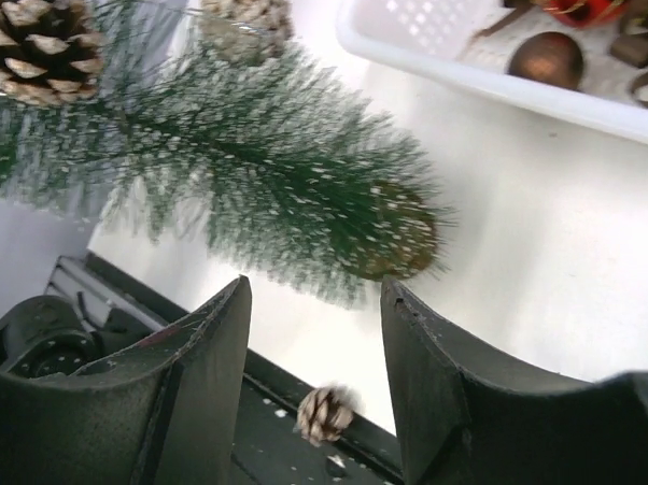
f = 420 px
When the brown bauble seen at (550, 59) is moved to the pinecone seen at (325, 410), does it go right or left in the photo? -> left
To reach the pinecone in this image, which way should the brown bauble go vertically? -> down
